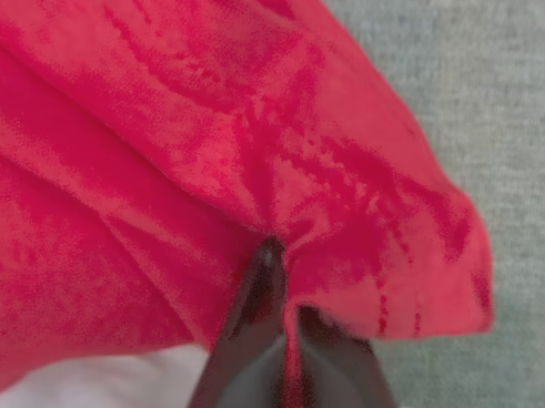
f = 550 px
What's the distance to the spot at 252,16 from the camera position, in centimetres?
8.5 centimetres
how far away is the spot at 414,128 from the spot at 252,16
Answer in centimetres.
3.2 centimetres
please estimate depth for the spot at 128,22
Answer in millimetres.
85 millimetres
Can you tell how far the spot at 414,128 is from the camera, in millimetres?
90 millimetres
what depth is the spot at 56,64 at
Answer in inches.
3.4 inches
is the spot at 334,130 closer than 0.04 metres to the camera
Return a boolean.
False
